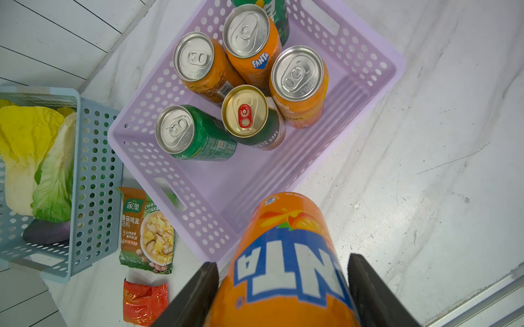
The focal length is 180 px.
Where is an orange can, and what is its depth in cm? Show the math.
Position in the image: (299, 81)
Edge pixels: (269, 81), (326, 91)
Apparent span = sqrt((326 - 269)**2 + (91 - 81)**2) = 58 px
Actual span ~ 6.0 cm
Distance from the camera = focal length * actual span / apparent span = 180 * 6.0 / 58 = 18.6 cm
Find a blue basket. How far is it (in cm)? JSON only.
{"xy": [95, 214], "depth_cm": 32.6}
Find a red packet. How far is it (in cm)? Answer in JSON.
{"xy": [146, 300], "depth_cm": 34.4}
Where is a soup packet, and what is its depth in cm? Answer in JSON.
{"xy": [148, 232], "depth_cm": 35.0}
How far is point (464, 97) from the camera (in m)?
0.254
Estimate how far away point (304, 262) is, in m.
0.073
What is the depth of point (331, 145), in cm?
21.2
